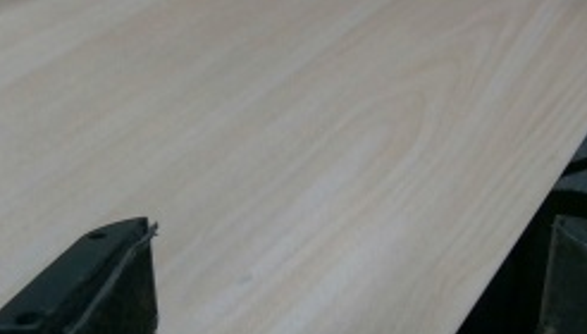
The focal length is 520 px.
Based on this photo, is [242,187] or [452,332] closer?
[452,332]

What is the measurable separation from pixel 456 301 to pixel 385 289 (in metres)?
0.023

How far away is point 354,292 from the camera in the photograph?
0.157m

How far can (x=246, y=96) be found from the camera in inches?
8.37

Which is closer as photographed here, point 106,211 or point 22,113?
point 106,211

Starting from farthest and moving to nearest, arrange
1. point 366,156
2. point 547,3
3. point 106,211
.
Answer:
point 547,3 > point 366,156 > point 106,211

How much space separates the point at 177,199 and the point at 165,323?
0.045 meters

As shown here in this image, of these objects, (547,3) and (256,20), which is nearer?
(256,20)

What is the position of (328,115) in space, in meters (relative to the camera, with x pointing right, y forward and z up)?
(0.014, 0.207, 0.020)

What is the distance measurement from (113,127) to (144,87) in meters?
0.024

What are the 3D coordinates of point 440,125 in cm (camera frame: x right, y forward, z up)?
(5.9, 20.7, 1.6)

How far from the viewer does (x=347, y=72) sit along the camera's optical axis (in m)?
0.225

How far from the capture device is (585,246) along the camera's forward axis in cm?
8.2

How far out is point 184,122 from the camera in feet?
0.660

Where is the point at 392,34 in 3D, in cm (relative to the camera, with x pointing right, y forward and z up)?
(4.6, 24.5, 6.1)

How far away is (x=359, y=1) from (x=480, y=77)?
0.242 ft

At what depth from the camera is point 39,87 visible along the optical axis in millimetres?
211

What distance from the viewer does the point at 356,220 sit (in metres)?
0.175

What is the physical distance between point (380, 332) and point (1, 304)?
111mm

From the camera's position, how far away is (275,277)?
0.159m

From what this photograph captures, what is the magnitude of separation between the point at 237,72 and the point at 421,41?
0.087m

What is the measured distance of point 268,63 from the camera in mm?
227

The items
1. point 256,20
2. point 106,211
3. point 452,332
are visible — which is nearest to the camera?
point 452,332
